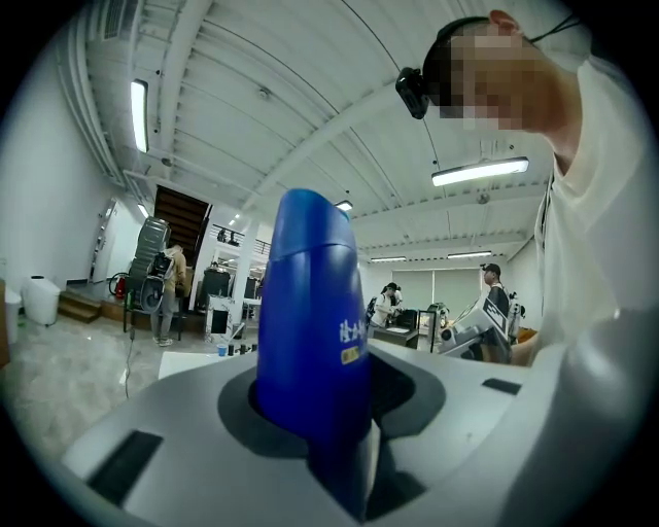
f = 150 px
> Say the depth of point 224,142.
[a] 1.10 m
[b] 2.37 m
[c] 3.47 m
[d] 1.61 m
d
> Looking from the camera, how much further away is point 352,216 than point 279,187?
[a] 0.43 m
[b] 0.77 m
b
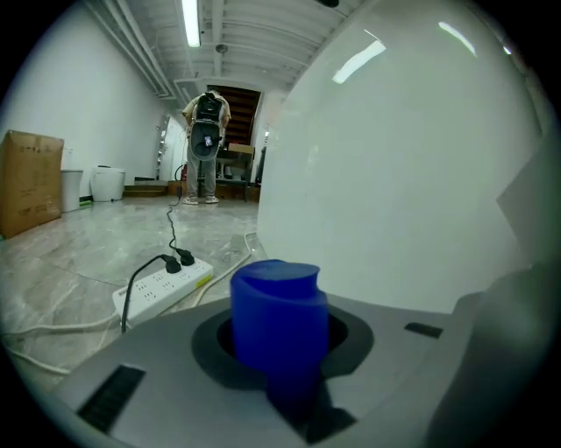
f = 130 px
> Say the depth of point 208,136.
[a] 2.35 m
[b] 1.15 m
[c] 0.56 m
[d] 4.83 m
b
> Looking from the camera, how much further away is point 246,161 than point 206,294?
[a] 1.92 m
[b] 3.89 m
a
